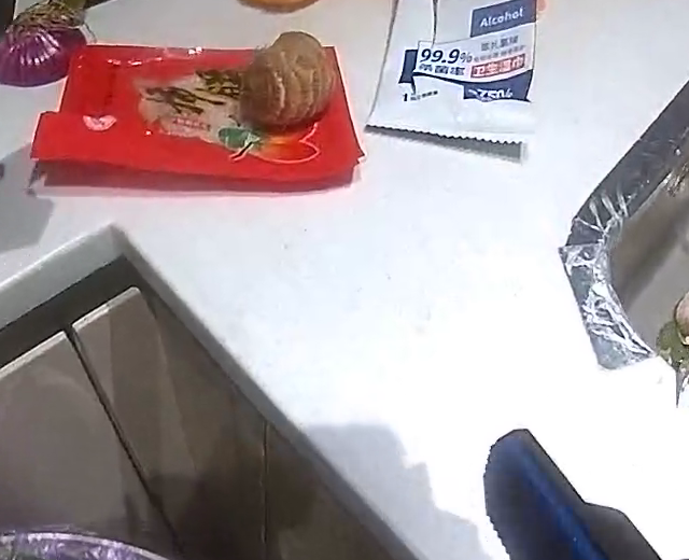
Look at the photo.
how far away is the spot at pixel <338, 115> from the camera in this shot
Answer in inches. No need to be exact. 10
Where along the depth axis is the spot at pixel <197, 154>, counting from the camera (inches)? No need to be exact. 9
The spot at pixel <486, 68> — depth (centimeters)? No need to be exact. 28
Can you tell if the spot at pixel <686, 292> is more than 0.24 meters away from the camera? Yes.
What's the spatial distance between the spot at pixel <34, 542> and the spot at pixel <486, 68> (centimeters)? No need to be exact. 31
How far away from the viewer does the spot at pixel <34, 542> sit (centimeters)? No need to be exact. 29
